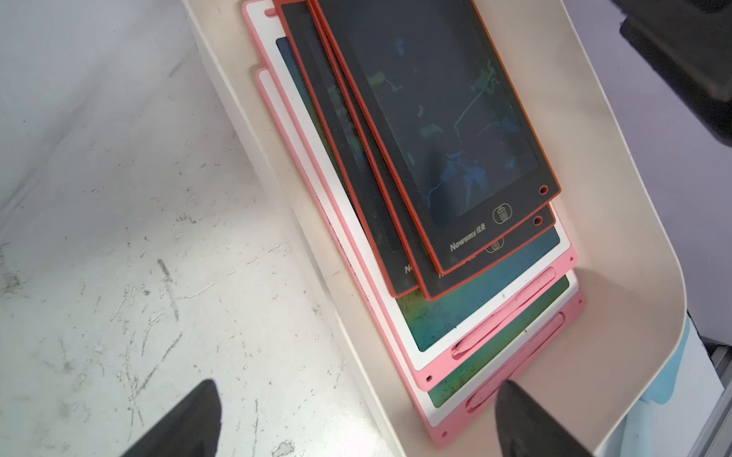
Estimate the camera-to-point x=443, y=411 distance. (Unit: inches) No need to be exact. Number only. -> 9
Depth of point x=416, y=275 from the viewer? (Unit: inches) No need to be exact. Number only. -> 9
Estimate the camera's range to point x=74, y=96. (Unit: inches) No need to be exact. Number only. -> 7
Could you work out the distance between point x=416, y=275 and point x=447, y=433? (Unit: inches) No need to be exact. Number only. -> 5
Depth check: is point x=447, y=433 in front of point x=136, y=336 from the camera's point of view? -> No
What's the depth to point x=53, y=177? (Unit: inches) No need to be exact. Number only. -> 7
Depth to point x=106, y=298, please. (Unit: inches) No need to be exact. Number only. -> 7
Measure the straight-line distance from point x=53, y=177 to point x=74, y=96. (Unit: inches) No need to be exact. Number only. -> 2
